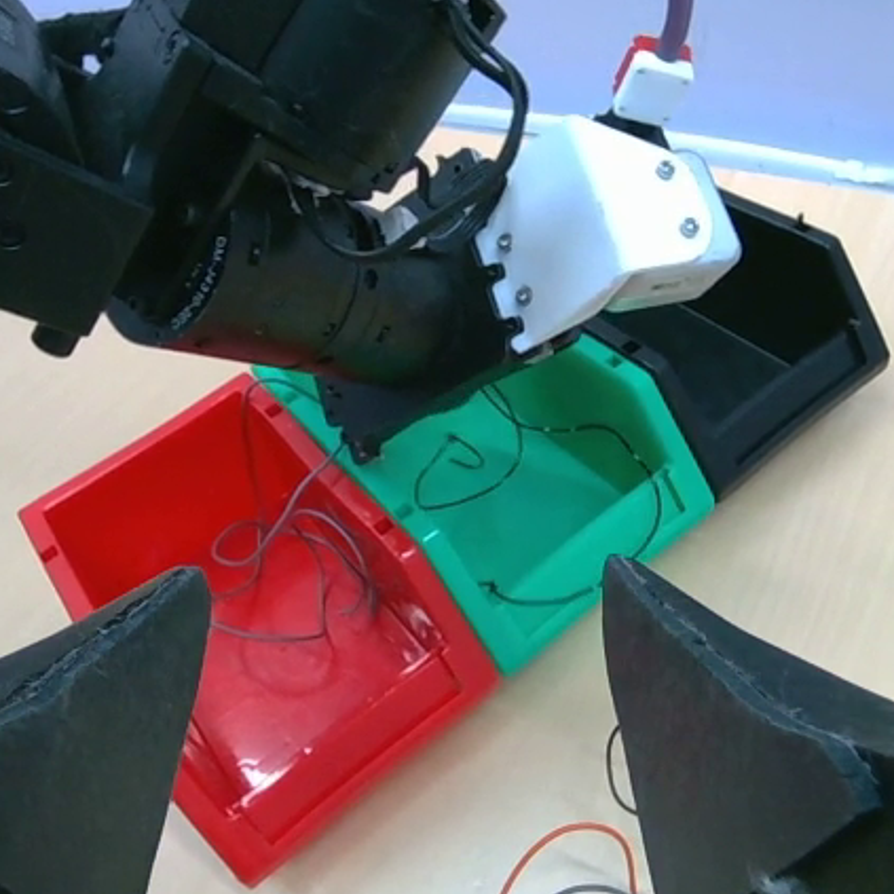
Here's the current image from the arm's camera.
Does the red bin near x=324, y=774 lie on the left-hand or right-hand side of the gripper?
left
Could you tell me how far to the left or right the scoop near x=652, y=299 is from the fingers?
not in the image
